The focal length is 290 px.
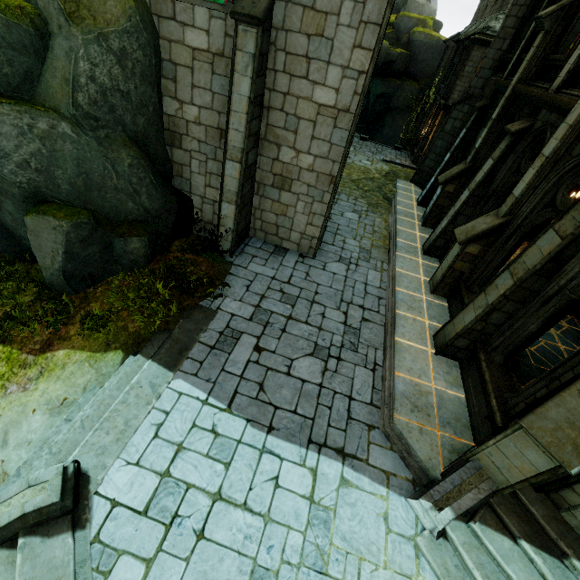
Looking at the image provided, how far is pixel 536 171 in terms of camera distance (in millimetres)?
6906

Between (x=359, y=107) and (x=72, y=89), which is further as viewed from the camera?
(x=359, y=107)

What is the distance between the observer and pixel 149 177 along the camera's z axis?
23.7ft

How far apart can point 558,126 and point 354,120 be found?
4873mm

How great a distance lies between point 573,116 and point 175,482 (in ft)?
35.1

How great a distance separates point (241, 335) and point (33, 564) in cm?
478

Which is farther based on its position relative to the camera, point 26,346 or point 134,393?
point 26,346

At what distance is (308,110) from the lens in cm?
766

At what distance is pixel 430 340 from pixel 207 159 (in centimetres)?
819

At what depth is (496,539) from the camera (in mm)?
4762

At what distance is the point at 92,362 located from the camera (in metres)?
6.46

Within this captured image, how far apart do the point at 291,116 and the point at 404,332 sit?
667 cm

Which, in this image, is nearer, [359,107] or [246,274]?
[359,107]

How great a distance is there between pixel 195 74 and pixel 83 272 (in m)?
5.71

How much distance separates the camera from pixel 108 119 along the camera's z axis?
6.28m

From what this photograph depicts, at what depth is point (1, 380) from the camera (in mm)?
6074

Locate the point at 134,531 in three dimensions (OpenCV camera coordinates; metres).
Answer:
(-2.32, 3.60, 4.33)

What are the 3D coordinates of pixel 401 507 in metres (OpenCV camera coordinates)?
(2.01, 3.89, 5.20)

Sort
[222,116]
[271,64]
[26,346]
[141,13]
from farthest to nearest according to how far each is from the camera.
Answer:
[222,116] > [271,64] > [26,346] > [141,13]

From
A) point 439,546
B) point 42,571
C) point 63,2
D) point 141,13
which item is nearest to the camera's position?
point 42,571

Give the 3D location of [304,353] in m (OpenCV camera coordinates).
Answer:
(0.37, 1.60, 7.25)

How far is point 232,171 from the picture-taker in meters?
8.07

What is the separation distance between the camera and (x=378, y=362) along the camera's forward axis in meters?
7.47
